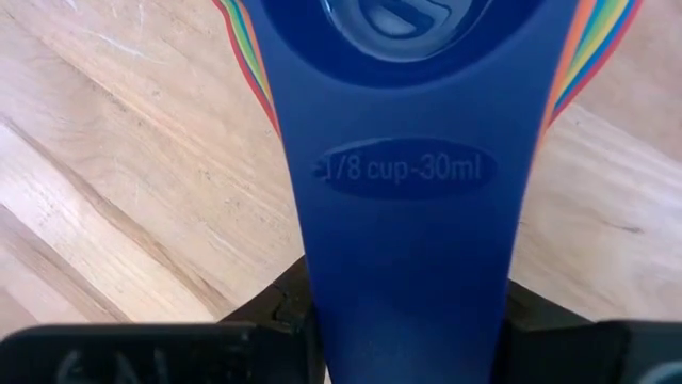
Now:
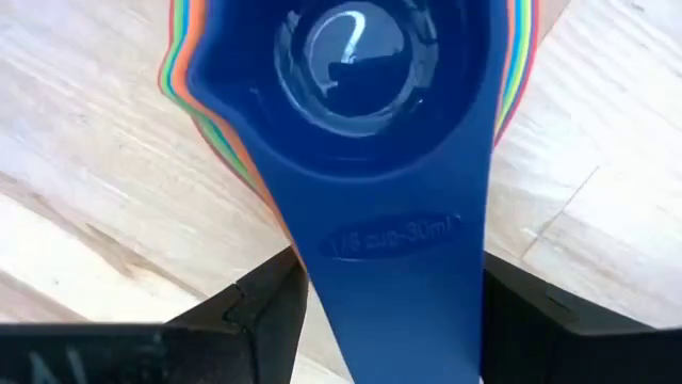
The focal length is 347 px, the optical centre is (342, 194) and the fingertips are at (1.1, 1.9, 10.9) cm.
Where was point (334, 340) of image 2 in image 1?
out of view
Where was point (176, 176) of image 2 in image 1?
[288, 237]
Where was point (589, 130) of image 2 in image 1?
out of view
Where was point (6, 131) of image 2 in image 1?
[141, 183]
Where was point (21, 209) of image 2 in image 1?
[143, 255]
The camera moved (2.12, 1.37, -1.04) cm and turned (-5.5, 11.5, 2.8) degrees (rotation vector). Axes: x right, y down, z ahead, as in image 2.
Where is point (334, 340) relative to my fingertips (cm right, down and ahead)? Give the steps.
Match in image 1: out of view, so can't triangulate
Estimated depth ≈ 16.0 cm
Right of the camera = (x - centre x) * depth / focal length = (334 - 342) * 16.0 / 347 = -0.4 cm
Down from the camera = (y - centre y) * depth / focal length = (340 - 194) * 16.0 / 347 = 6.7 cm
From the fingertips = (right, down, depth) - fingertips = (-0.4, 6.7, 16.0) - (1.1, 1.9, 10.9) = (-1.5, 4.8, 5.1) cm
If I closed now, would that point be between the fingertips? no
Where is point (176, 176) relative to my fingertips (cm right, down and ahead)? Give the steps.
Match in image 1: (288, 237)
Lens distortion: small
With the camera's turn undone = (288, 237) rotated by (5.5, -11.5, -2.8) degrees = (216, 209)
Disparity in x = 216 - 176 = 40 px
Pixels from centre = 216 - 342 = -126 px
Depth = (focal length * move right - pixels from centre * move ahead) / disparity = (347 * 2.12 - (-126) * (-1.04)) / 40 = (735.64 - 131.04) / 40 = 604.6 / 40 = 15.1 cm
Right of the camera = (x - centre x) * depth / focal length = (176 - 342) * 15.1 / 347 = -7.2 cm
Down from the camera = (y - centre y) * depth / focal length = (176 - 194) * 15.1 / 347 = -0.8 cm
From the fingertips = (right, down, depth) - fingertips = (-7.2, -0.8, 15.1) - (1.1, 1.9, 10.9) = (-8.3, -2.7, 4.2) cm
If I closed now, would that point be between the fingertips? no
